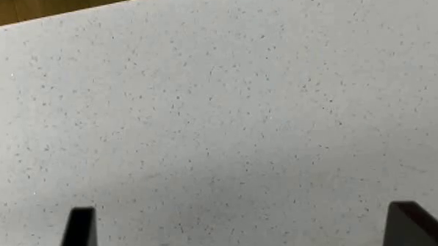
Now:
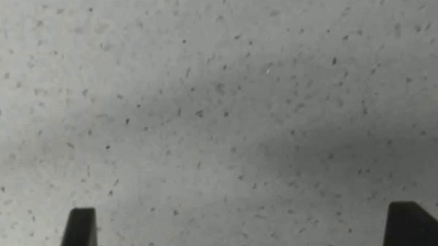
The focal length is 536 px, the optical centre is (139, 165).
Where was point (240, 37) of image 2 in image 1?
[34, 235]
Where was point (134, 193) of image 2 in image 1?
out of view
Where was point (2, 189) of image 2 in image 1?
out of view
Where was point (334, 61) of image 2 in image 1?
out of view
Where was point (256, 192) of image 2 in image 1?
out of view
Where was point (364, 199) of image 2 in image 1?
out of view
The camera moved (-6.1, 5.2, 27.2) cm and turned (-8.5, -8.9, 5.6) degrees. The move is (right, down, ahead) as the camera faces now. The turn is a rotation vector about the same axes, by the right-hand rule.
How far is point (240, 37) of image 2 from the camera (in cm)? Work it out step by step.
Match in image 1: (34, 235)
Lens distortion: small
Without the rotation = (34, 235) rotated by (8.5, 8.9, -5.6) degrees = (122, 160)
Shift in y = 160 - 37 = 123 px
Pixels from centre = 160 - 165 = -5 px
Depth = (focal length × move down - pixels from centre × move ahead) / shift = (536 × 5.2 - (-5) × 27.2) / 123 = (2787.2 - (-136)) / 123 = 2923.2 / 123 = 23.8 cm
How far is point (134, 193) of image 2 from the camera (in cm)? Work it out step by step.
Match in image 1: out of view, so can't triangulate
Depth by eye ≈ 25.9 cm
